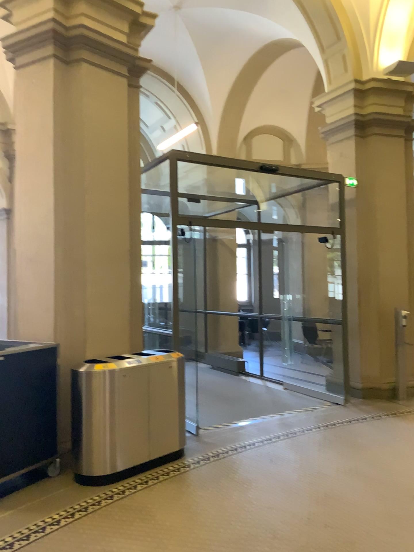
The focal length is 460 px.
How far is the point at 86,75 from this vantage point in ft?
15.5

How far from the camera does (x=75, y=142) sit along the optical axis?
455cm

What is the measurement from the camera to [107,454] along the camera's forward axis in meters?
3.96

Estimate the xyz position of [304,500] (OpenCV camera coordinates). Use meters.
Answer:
(0.75, 1.77, 3.53)

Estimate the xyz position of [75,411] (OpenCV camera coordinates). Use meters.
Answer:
(-1.26, 1.37, 4.45)

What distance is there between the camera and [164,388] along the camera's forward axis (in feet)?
14.5

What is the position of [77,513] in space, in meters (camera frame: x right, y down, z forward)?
(-0.96, 1.81, 3.42)

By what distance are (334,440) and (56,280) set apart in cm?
335

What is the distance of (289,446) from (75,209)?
3223 millimetres

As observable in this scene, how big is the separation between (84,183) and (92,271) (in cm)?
88

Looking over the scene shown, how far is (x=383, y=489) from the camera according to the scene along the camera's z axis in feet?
12.3

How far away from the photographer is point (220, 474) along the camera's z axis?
13.3ft

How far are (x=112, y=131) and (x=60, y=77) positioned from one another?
0.70 metres

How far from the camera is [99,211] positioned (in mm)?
4695

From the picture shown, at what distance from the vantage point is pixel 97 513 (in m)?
3.41

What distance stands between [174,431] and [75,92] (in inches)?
139

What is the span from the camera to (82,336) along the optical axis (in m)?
4.50

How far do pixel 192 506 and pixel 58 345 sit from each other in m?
1.93
